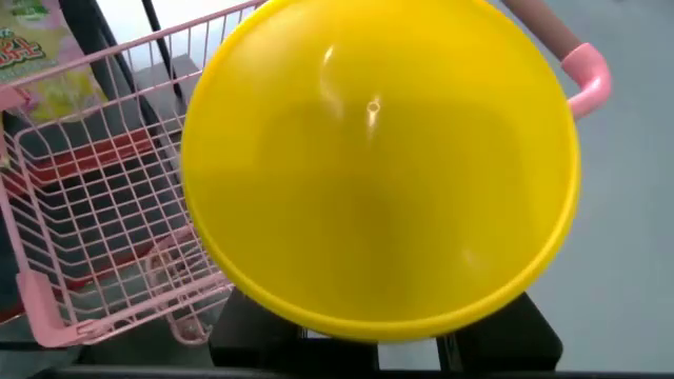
- Depth check: which is nearer the camera, the spot at pixel (42, 297) or the spot at pixel (33, 65)?
- the spot at pixel (42, 297)
- Does the spot at pixel (93, 152) lie beyond 100 centimeters of the camera? Reply YES or NO.
- NO
- Distance of the spot at pixel (43, 306) from the lens?
- about 31 centimeters
- Estimate the distance from the camera to the spot at pixel (64, 93).
- about 57 centimeters
- Find the distance between the spot at pixel (135, 130) and the camera.
- about 64 centimeters
